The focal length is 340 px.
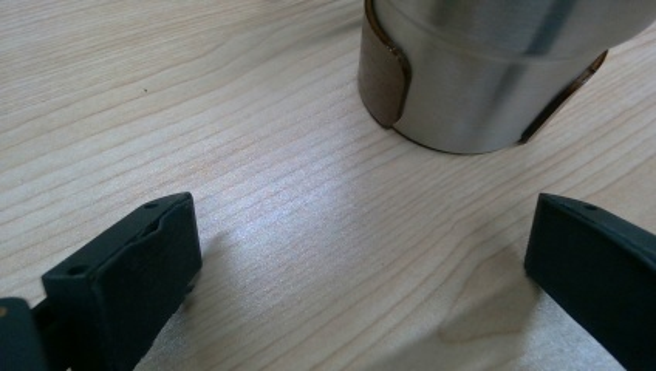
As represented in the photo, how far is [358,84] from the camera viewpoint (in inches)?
4.92

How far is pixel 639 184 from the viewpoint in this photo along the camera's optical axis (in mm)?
108

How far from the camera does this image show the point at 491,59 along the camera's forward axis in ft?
0.248

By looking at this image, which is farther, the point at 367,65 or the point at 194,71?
the point at 194,71

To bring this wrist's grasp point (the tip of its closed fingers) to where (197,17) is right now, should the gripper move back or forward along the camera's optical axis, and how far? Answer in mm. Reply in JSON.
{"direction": "forward", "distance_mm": 28}

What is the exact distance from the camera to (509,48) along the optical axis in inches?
2.80

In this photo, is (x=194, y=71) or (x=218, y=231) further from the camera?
(x=194, y=71)

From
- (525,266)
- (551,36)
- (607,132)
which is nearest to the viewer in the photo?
(551,36)

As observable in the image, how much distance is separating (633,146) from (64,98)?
0.202m

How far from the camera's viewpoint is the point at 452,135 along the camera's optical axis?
0.340 feet

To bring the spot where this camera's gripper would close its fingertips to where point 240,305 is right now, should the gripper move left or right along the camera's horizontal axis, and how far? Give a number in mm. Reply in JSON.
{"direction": "left", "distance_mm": 34}

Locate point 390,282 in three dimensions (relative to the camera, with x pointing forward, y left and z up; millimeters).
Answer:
(95, -18, -27)

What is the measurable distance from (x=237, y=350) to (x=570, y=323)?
0.089 meters

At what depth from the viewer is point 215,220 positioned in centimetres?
10.2

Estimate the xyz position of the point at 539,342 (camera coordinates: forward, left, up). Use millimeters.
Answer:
(88, -56, -41)

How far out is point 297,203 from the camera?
10.5 cm

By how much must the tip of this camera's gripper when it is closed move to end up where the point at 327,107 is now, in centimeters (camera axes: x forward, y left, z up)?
(0.7, 1.0, 3.6)

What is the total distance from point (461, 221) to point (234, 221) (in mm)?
69

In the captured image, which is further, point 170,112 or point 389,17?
point 170,112

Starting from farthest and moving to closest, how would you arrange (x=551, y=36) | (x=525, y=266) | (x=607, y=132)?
(x=607, y=132) → (x=525, y=266) → (x=551, y=36)

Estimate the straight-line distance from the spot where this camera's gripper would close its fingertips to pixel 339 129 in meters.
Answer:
0.028

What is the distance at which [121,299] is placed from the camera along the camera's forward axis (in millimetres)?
58

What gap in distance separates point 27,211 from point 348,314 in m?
0.103

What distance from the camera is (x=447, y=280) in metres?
0.095

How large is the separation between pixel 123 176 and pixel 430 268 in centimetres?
10.0

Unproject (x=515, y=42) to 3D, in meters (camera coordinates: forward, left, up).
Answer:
(0.069, -0.039, 0.030)

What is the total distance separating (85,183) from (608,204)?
0.166 metres
